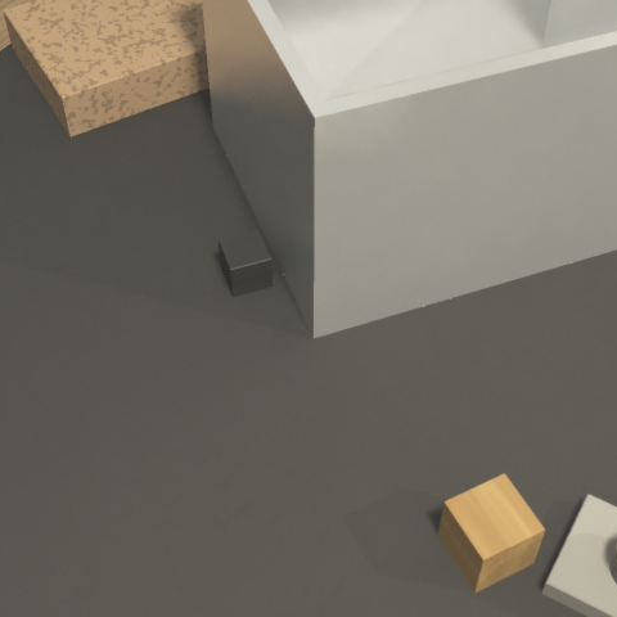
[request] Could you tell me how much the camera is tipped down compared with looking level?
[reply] approximately 50 deg
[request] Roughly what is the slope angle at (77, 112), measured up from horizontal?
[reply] approximately 90 deg
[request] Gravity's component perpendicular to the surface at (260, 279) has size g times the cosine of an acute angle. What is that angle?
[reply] approximately 90 deg
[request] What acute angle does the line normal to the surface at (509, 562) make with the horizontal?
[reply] approximately 0 deg
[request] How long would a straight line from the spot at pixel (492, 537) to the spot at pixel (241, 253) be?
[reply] approximately 19 cm
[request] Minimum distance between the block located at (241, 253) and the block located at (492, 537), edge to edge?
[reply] approximately 16 cm
